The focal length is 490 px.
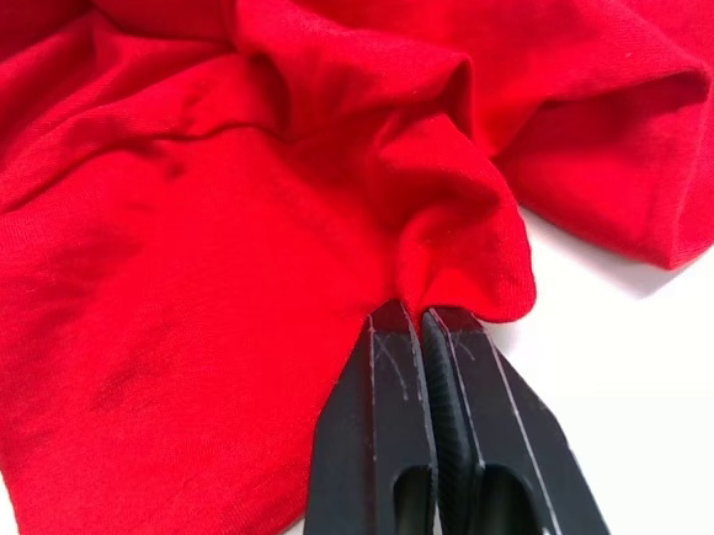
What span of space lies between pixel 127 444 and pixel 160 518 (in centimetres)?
1.6

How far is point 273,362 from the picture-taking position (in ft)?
0.325

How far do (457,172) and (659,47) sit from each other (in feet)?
0.141

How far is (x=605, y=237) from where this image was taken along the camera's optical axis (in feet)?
0.335

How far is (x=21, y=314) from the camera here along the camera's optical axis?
4.05 inches

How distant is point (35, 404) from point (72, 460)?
1.5 cm

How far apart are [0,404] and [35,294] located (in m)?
0.023

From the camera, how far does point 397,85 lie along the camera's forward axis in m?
0.094

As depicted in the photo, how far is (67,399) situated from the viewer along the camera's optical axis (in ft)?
0.320

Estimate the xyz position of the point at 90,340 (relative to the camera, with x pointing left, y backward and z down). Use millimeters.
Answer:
(57, -103, 16)

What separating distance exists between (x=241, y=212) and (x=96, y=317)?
40mm

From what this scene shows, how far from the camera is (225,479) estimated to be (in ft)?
0.285

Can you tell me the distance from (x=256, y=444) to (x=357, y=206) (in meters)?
0.055

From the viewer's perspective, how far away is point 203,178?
0.397 feet

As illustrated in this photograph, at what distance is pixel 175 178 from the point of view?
121mm

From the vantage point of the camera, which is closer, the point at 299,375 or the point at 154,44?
the point at 299,375

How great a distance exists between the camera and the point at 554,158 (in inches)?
4.12

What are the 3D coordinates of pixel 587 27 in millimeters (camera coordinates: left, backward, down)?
(-43, -91, -45)

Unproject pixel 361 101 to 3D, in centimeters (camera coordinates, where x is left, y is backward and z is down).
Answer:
(-0.1, -9.9, -3.4)

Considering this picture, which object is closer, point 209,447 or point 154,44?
point 209,447
